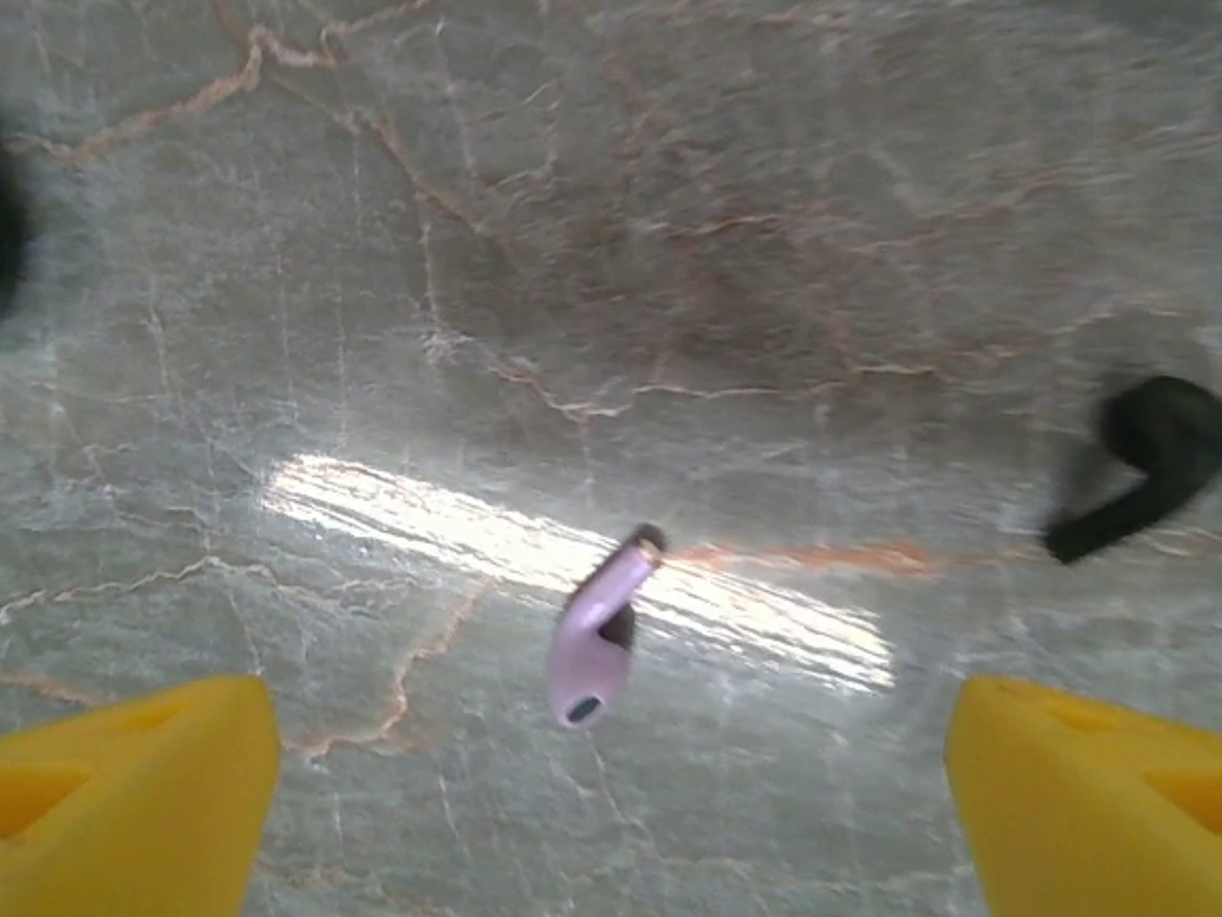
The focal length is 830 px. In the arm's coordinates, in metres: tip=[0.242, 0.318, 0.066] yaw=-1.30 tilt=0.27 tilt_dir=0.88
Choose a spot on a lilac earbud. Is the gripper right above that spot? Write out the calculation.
Lilac earbud: pixel (592, 639)
Going straight down, the gripper lands at: (656, 542)
Offset right in the picture ≈ -0.010 m
Offset up in the picture ≈ -0.016 m
Picture right, in the arm's axes = (cos(yaw), sin(yaw)) = (cos(-1.30), sin(-1.30)) = (0.267, -0.964)
Picture up, in the arm's axes = (-sin(yaw), cos(yaw)) = (0.964, 0.267)
Move = offset right * picture right + offset up * picture up = -0.010 * (0.267, -0.964) + (-0.016) * (0.964, 0.267) = (-0.018, 0.005) m
Goal = tip + move = (0.242, 0.318) + (-0.018, 0.005) = (0.224, 0.323) m
Length of the move = sqrt((-0.018)^2 + 0.005^2) = 0.019 m
Lined up (within 0.02 m)? 0.019 < 0.02, so yes
